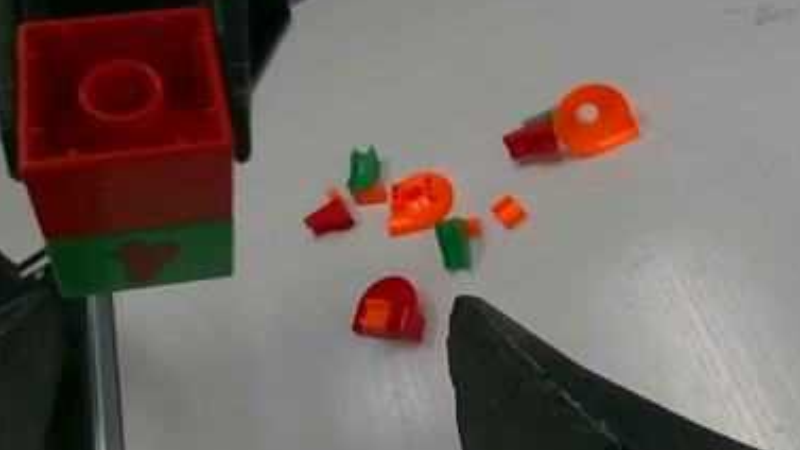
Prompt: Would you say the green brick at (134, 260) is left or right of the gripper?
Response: The lateral correction needed for the green brick at (134, 260) is to the left.

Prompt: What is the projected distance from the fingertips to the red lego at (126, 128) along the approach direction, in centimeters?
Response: The axial distance from the jaws to the red lego at (126, 128) is 1.2 centimeters.

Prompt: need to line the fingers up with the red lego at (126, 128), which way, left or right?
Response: To grasp the red lego at (126, 128), the jaws have to slide left.

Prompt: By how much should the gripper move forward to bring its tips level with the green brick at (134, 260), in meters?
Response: Along where the gripper points, the separation between its tips and the green brick at (134, 260) is 0.005 meters.

